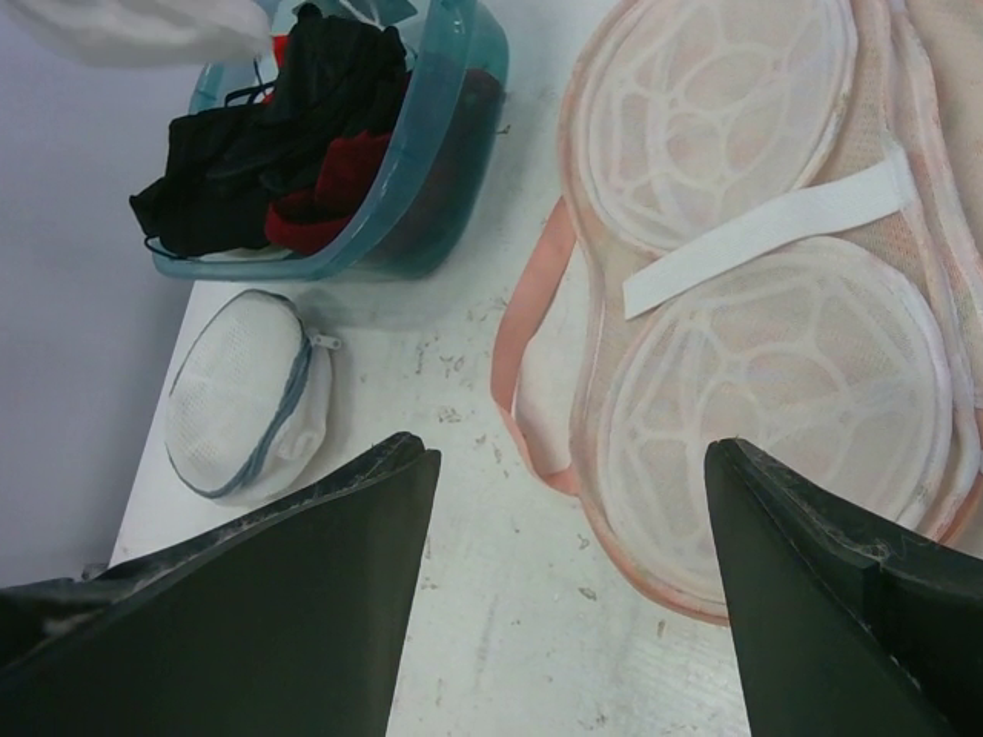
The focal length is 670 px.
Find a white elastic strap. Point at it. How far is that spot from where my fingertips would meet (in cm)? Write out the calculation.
Where the fingertips would meet: at (566, 449), depth ~ 14.9 cm
White elastic strap: at (827, 208), depth ~ 26.7 cm
Ahead = object depth - fingertip depth = 26.7 - 14.9 = 11.8 cm
Right of the fingertips ~ 10.2 cm
Down from the fingertips ~ -8.2 cm
Total distance = sqrt(ahead**2 + right**2 + down**2) = sqrt(11.8**2 + 10.2**2 + (-8.2)**2) = 17.6 cm
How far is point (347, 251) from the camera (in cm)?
37.1
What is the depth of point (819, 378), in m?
0.27
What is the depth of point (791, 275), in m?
0.28
